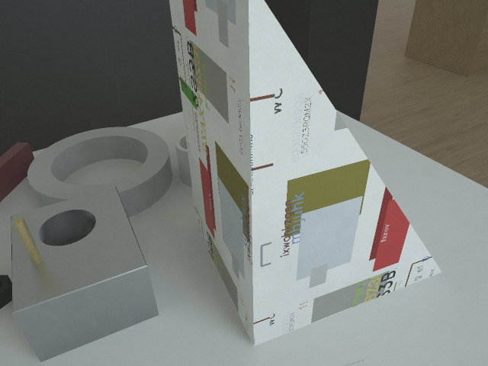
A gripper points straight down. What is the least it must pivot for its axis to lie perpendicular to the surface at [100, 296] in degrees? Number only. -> 90
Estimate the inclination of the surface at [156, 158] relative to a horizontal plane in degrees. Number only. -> 0
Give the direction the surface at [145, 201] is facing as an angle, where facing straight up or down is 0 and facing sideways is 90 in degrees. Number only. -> 90
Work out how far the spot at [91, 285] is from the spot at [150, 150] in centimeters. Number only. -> 15.8
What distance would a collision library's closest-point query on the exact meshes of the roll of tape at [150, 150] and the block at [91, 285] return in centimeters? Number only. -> 1.6
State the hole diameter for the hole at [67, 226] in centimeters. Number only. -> 3.2
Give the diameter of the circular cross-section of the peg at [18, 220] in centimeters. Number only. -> 0.5
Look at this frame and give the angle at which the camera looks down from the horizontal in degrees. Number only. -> 35
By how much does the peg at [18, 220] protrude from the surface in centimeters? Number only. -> 2.8
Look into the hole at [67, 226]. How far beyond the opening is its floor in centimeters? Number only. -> 2.1
